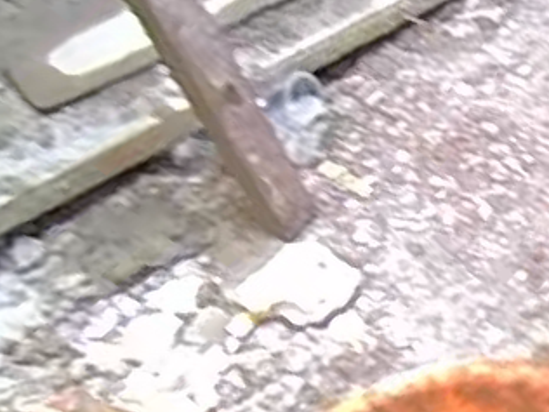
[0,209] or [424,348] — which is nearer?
[424,348]

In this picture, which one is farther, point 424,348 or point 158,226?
point 158,226

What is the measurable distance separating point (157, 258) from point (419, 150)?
0.260 meters

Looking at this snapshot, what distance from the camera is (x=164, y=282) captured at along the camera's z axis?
96.0 cm

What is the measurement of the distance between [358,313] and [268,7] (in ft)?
1.109

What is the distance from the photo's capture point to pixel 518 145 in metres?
0.990

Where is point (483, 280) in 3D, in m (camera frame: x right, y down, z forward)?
(0.182, 0.066, 0.915)

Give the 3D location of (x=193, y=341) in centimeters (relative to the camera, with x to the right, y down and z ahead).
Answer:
(-6.3, 11.1, 92.4)

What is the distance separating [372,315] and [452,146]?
0.201m

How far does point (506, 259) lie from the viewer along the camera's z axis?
3.024ft

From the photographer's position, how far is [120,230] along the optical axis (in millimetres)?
997

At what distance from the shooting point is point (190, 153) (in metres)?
1.047

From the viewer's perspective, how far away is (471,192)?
966 mm

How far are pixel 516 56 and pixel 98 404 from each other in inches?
20.36

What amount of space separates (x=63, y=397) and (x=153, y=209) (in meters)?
0.190

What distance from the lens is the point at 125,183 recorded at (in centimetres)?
101.5

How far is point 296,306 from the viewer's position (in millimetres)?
902

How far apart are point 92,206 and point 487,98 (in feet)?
1.261

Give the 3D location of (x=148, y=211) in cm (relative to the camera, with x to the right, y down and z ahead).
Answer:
(-11.1, 0.3, 101.2)

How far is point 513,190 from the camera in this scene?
96.1 cm
